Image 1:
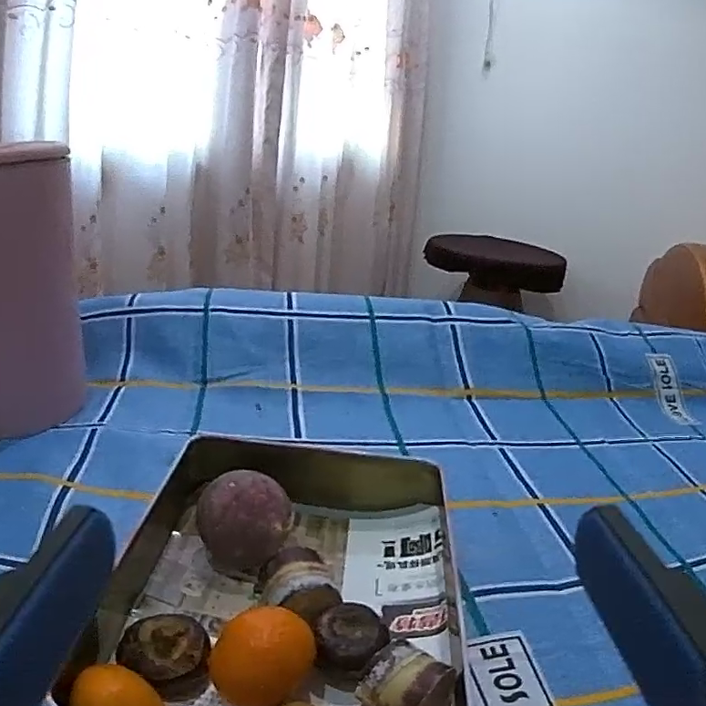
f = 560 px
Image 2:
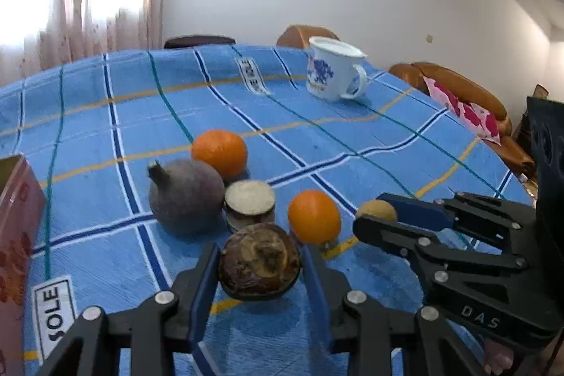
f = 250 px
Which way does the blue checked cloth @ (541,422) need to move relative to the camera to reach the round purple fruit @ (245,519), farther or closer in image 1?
Closer
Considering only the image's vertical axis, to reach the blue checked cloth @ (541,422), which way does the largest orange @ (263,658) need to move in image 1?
Up
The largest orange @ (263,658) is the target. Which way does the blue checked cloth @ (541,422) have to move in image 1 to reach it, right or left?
Left
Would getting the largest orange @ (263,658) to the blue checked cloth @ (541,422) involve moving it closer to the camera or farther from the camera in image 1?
Farther
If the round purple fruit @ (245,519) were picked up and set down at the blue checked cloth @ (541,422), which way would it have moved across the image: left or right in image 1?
Right
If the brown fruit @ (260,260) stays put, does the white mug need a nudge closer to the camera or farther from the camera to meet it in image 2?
Closer
